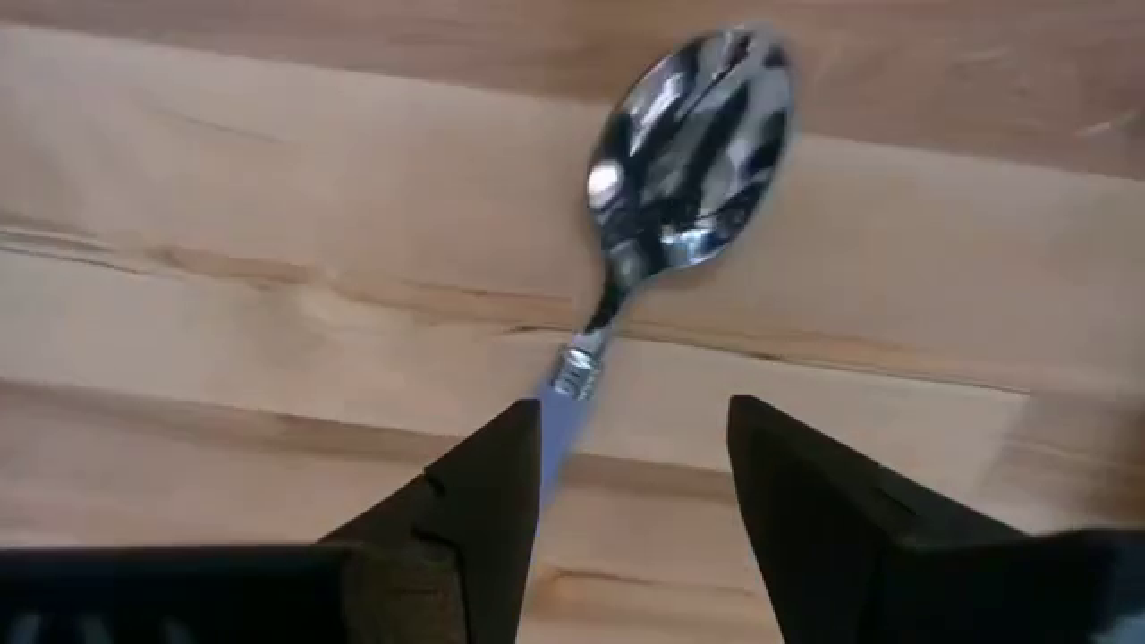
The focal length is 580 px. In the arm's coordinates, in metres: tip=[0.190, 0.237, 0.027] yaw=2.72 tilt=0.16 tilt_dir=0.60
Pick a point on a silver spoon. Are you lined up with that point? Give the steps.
Silver spoon: pixel (698, 127)
Going straight down, the gripper lands at: (640, 331)
Error right in the image ≈ 0.009 m
Error up in the image ≈ 0.048 m
Image right, in the arm's axes = (cos(yaw), sin(yaw)) = (cos(2.72), sin(2.72)) = (-0.912, 0.409)
Image up, in the arm's axes = (-sin(yaw), cos(yaw)) = (-0.409, -0.912)
Move = error right × image right + error up × image up = 0.009 × (-0.912, 0.409) + 0.048 × (-0.409, -0.912) = (-0.028, -0.040) m
Target = tip + move = (0.190, 0.237) + (-0.028, -0.040) = (0.162, 0.197) m
Distance to move = √((-0.028)² + (-0.040)²) = 0.049 m
Lined up (within 0.02 m)? 0.049 ≥ 0.02, so no
